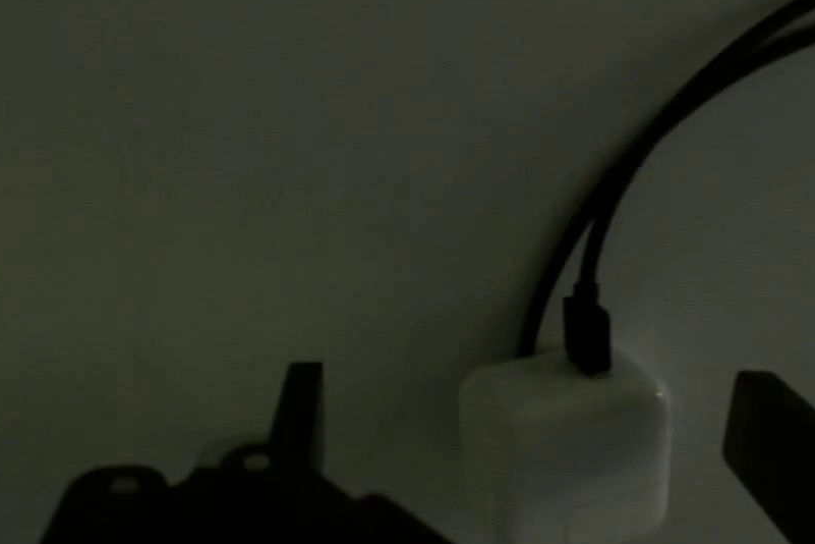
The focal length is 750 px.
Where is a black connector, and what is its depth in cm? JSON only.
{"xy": [585, 319], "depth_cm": 16.6}
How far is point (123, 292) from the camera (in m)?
0.178
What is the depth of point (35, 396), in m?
0.186
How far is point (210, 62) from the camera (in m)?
0.162
